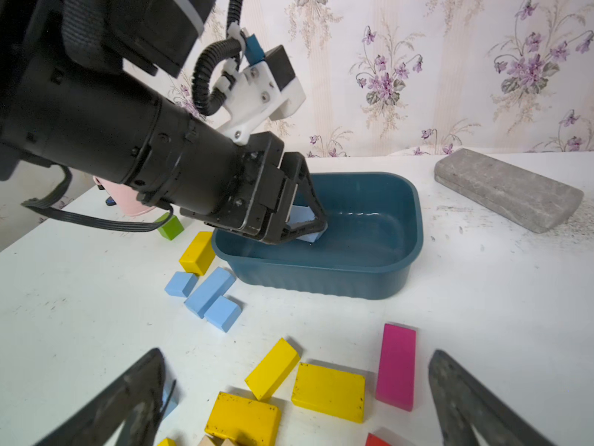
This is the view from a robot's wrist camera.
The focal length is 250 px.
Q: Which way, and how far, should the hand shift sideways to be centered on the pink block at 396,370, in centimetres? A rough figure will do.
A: right by 8 centimetres
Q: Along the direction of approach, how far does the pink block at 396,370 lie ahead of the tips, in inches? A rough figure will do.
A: approx. 3 inches
